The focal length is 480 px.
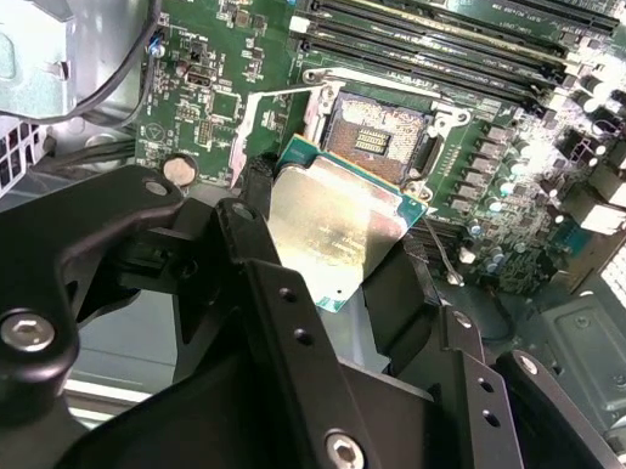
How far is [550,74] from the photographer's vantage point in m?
0.275

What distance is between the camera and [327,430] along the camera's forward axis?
0.065m

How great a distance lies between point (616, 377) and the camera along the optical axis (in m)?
0.265

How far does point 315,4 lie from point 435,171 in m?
0.128

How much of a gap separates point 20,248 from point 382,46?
23.6 centimetres

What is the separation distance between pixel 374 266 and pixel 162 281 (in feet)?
0.234

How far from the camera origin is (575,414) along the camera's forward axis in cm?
10.0

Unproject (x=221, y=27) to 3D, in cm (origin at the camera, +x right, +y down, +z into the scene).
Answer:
(-5.0, -11.4, 26.4)

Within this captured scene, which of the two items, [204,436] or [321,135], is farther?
[321,135]

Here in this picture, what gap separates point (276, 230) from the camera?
0.489ft

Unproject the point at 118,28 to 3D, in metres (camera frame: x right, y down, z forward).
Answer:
(-0.111, -0.118, 0.272)

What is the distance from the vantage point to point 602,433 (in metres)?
0.251

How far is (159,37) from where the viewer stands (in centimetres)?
26.3

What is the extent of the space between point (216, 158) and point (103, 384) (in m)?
0.156

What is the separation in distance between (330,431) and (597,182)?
30.5 cm

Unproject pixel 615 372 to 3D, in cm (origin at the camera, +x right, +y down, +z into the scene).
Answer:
(16.7, 7.6, 26.8)

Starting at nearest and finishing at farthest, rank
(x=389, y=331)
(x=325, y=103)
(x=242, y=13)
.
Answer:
(x=389, y=331)
(x=242, y=13)
(x=325, y=103)

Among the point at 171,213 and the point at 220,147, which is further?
the point at 220,147

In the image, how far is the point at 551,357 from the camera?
0.300m

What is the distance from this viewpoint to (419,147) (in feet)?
0.989

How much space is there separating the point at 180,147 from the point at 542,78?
0.219 m

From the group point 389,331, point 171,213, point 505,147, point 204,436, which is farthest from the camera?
point 505,147

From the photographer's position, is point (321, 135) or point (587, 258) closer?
point (321, 135)
